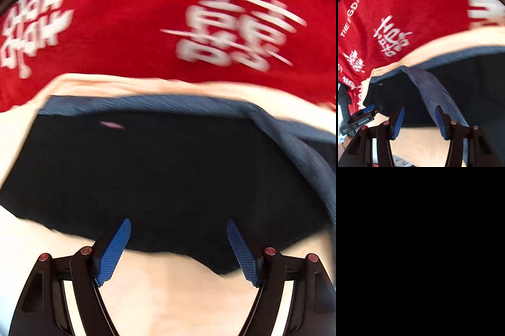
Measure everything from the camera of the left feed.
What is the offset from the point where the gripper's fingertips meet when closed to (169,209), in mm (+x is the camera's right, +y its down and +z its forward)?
(-7, 1, 34)

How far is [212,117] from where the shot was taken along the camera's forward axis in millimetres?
195

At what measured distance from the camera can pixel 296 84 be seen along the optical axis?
0.20 meters

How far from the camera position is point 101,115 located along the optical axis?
0.607 feet

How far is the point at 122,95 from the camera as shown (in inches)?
9.00

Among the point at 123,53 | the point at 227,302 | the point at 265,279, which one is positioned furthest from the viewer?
the point at 123,53

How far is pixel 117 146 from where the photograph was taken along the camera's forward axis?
188 mm

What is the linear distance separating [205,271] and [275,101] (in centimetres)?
28.2

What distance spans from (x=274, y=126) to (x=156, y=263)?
0.22m

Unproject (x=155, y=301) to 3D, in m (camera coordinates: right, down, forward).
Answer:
(-0.018, 0.160, 0.142)

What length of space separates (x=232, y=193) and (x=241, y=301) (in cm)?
13.9

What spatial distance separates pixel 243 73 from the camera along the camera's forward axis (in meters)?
0.21

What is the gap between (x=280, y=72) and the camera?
0.608 ft

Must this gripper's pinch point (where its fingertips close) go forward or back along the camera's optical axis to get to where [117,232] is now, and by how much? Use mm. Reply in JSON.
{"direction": "back", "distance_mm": 39}

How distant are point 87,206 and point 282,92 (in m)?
0.35

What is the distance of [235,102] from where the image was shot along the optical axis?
7.37 inches

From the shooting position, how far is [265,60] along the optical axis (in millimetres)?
174

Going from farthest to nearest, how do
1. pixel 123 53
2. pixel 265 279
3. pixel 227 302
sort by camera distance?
1. pixel 123 53
2. pixel 227 302
3. pixel 265 279

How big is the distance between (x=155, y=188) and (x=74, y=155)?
0.11m

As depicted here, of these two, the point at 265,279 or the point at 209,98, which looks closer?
the point at 265,279

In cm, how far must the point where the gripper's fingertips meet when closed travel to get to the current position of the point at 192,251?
4.7

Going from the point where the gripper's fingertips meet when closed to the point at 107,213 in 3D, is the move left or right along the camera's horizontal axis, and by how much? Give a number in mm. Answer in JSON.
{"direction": "left", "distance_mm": 75}

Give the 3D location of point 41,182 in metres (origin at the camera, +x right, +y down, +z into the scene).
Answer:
(-0.163, 0.016, 0.157)

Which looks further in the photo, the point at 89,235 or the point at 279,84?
the point at 279,84

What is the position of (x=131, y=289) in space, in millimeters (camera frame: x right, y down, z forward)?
(-47, 144, 147)

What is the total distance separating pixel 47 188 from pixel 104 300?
16.0 centimetres

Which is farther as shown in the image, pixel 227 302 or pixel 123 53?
pixel 123 53
